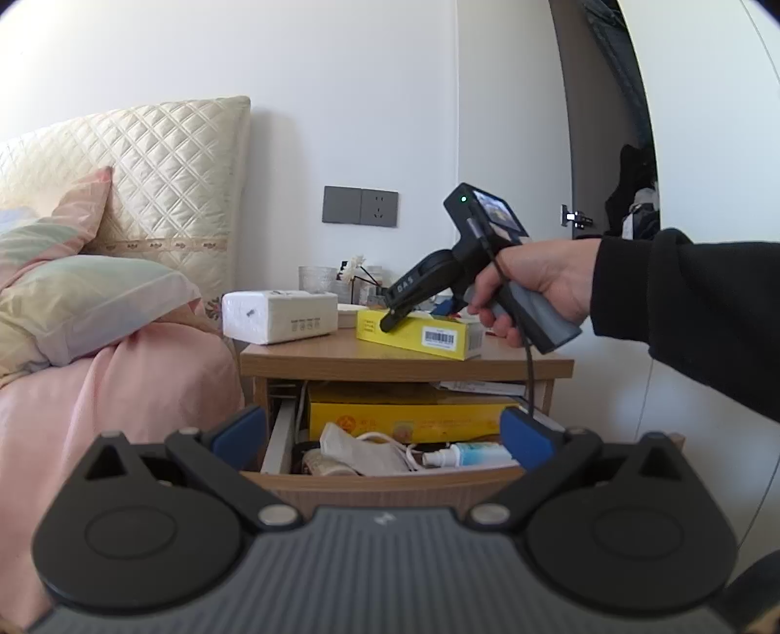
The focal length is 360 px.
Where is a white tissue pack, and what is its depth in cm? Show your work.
Pixel: (253, 315)
Opposite edges: (280, 290), (280, 342)
Span in pixels = 342 − 290 = 52 px
True span ≈ 5.9 cm
Depth = focal length × true span ÷ span in pixels = 360 × 5.9 ÷ 52 = 40.8 cm
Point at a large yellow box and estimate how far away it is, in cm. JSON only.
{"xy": [451, 337], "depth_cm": 39.2}
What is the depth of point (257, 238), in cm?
76.0
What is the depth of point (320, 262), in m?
0.798
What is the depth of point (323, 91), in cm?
73.4
